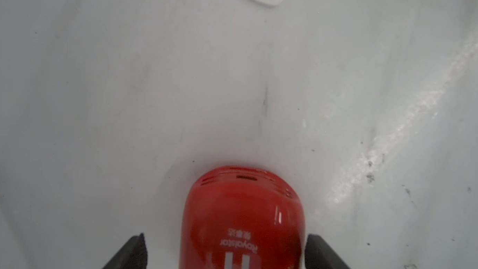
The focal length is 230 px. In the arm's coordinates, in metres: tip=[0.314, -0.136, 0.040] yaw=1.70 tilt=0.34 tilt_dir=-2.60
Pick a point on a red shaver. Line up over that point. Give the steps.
Red shaver: at (242, 224)
Where the gripper would land: (227, 250)
Error right in the image ~ 0.007 m
Error up in the image ~ 0.014 m
Image right, in the arm's axes = (cos(yaw), sin(yaw)) = (cos(1.70), sin(1.70)) = (-0.129, 0.992)
Image up, in the arm's axes = (-sin(yaw), cos(yaw)) = (-0.992, -0.129)
Move = error right * image right + error up * image up = 0.007 * (-0.129, 0.992) + 0.014 * (-0.992, -0.129) = (-0.015, 0.005) m
Goal = tip + move = (0.314, -0.136) + (-0.015, 0.005) = (0.299, -0.131) m
Distance to move = sqrt((-0.015)**2 + 0.005**2) = 0.016 m
Lined up to begin with (within 0.02 m)? 0.016 < 0.02, so yes
